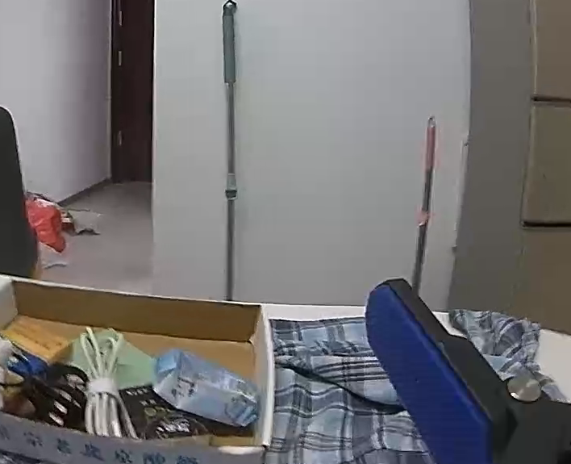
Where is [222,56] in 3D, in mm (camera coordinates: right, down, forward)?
(-174, -508, 1367)

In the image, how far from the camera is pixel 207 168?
4.773 feet

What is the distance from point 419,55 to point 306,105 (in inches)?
14.50

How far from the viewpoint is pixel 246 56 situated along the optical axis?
1.364m

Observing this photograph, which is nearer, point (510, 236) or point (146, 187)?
point (510, 236)

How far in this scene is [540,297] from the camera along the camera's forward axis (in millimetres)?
1006

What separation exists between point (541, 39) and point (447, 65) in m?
0.501

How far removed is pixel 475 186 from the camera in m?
1.318

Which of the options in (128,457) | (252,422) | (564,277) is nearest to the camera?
(128,457)

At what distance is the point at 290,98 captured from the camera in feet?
4.564

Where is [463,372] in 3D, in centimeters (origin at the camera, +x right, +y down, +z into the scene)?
(3.4, 2.7, 8.7)

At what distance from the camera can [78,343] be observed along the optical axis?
37.4 centimetres

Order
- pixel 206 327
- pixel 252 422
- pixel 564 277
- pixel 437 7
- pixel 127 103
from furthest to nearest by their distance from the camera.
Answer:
pixel 127 103 → pixel 437 7 → pixel 564 277 → pixel 206 327 → pixel 252 422

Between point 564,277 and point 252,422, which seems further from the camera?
point 564,277

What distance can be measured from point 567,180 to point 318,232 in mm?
761

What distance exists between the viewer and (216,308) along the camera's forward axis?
0.433 m

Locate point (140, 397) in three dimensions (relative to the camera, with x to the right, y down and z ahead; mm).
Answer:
(-93, 117, 320)

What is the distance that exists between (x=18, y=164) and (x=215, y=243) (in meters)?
0.641

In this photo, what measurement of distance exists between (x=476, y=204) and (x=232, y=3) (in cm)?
89.8

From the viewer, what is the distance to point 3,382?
0.875ft

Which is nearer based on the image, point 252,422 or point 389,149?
point 252,422

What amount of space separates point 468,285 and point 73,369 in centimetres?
120.2

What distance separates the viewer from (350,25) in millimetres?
1328
